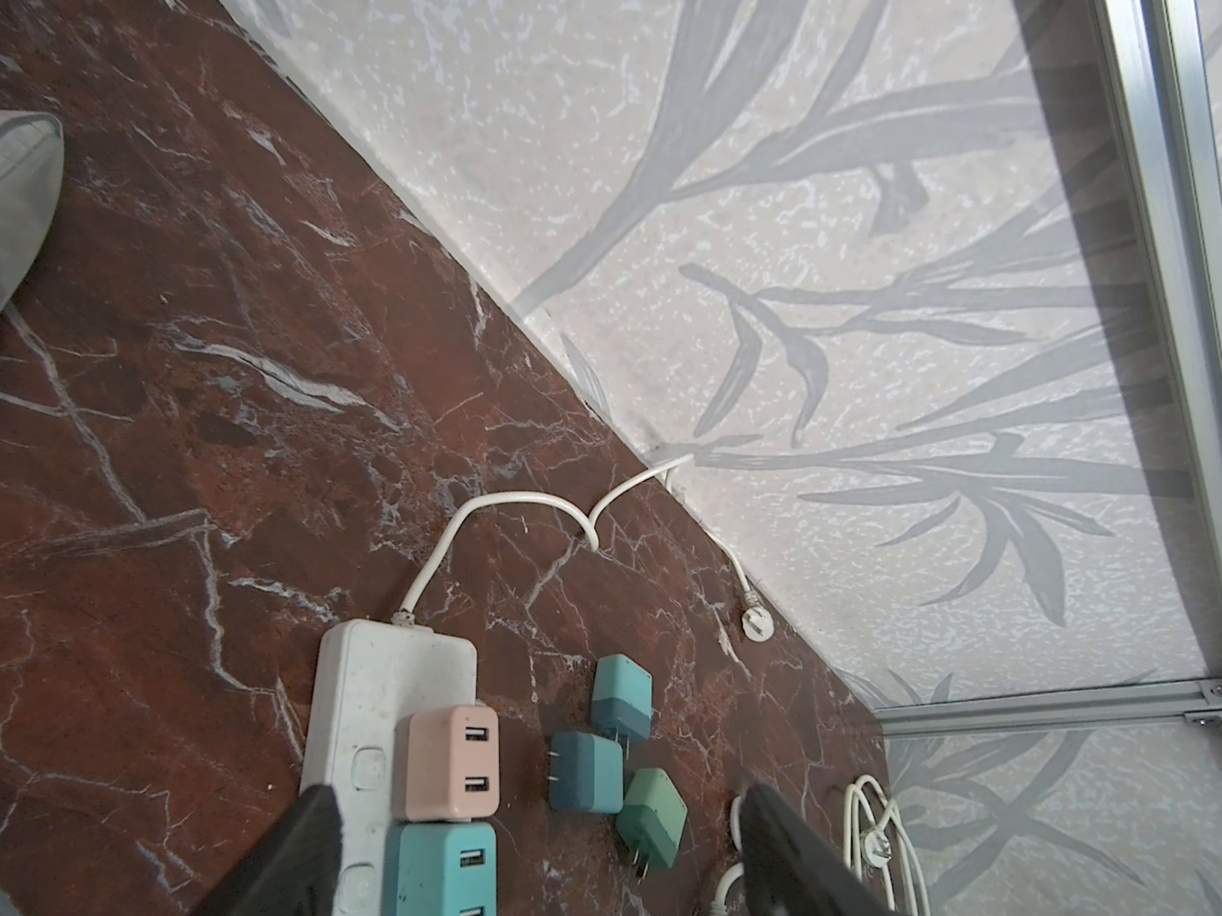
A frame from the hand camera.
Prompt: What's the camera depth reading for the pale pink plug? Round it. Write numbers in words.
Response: Twenty-three centimetres

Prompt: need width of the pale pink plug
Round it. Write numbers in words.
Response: Four centimetres

